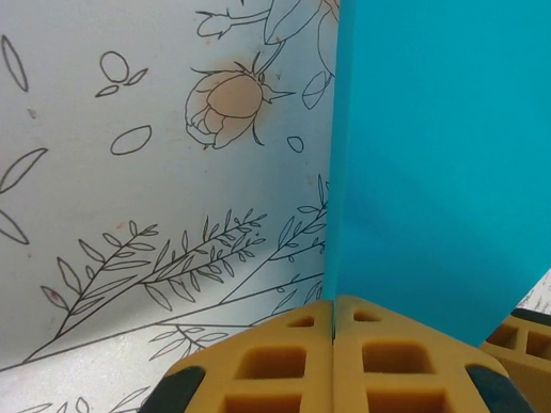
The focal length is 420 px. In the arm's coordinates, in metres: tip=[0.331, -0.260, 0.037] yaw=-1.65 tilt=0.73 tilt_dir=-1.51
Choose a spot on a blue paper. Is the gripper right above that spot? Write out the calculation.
Blue paper: at (497, 113)
Going straight down, the gripper lands at: (267, 268)
Gap right in the picture ≈ 0.038 m
Gap up in the picture ≈ 0.041 m
Picture right, in the arm's axes = (cos(yaw), sin(yaw)) = (cos(-1.65), sin(-1.65)) = (-0.079, -0.997)
Picture up, in the arm's axes = (-sin(yaw), cos(yaw)) = (0.997, -0.079)
Move = gap right · picture right + gap up · picture up = 0.038 · (-0.079, -0.997) + 0.041 · (0.997, -0.079) = (0.038, -0.041) m
Goal = tip + move = (0.331, -0.260) + (0.038, -0.041) = (0.369, -0.301) m
Distance to move = √(0.038² + (-0.041)²) = 0.056 m
Lined up (within 0.02 m)? 0.056 ≥ 0.02, so no
